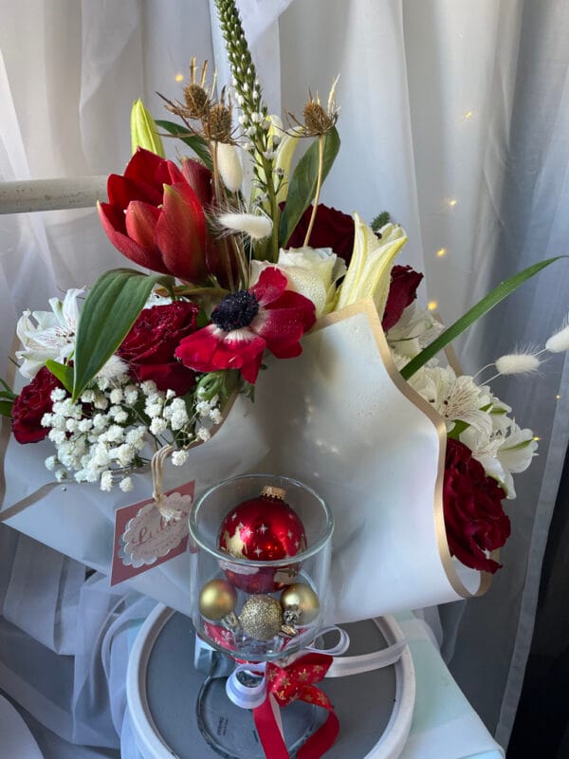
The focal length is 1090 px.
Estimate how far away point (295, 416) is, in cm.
74.0
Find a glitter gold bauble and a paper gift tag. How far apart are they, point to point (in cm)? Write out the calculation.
Glitter gold bauble: pixel (261, 617), depth ≈ 73.7 cm
Paper gift tag: pixel (150, 533), depth ≈ 72.0 cm
Difference across the image ≈ 9.4 cm
Depth difference = 73.7 - 72.0 = 1.7 cm
Straight-line distance = √(difference across the image² + depth difference²) = √(9.4² + 1.7²) = 9.6 cm
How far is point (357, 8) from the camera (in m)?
0.981
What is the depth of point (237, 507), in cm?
75.4
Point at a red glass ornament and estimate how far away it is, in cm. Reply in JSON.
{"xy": [263, 542], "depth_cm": 72.7}
